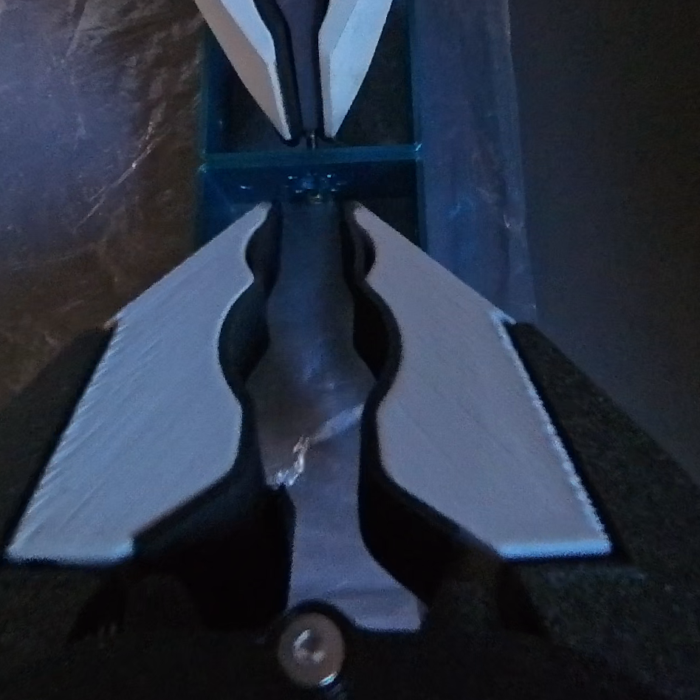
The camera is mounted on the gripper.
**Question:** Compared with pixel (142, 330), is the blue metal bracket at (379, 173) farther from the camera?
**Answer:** yes

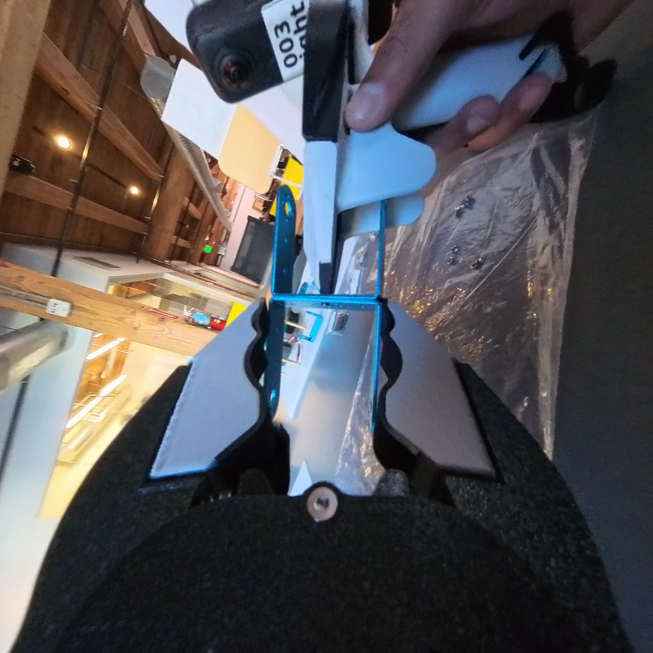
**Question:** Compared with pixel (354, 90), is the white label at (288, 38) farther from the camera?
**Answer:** yes

